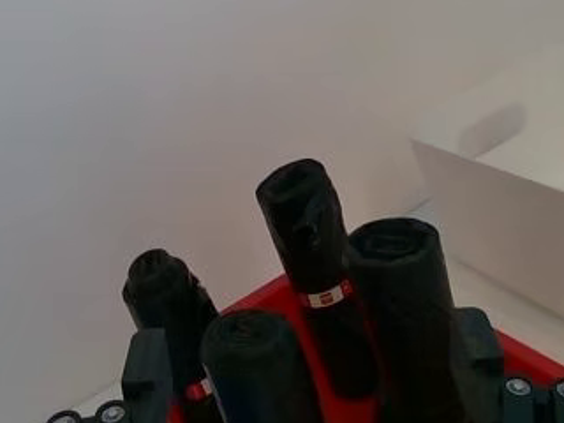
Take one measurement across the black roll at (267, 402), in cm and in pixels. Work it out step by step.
Physical size ≈ 3.9 cm
Opposite edges: (224, 418), (313, 386)
Size in pixels = √((313 - 224)² + (418 - 386)²) = 95 px
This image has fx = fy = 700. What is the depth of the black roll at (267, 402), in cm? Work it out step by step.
Depth = focal length × physical size / size in pixels = 700 × 3.9 / 95 = 28.7 cm
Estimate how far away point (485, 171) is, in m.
0.46
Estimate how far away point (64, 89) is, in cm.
48.3
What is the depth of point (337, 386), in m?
0.45
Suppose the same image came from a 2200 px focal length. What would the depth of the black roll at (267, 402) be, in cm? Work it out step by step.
Depth = focal length × physical size / size in pixels = 2200 × 3.9 / 95 = 90.3 cm
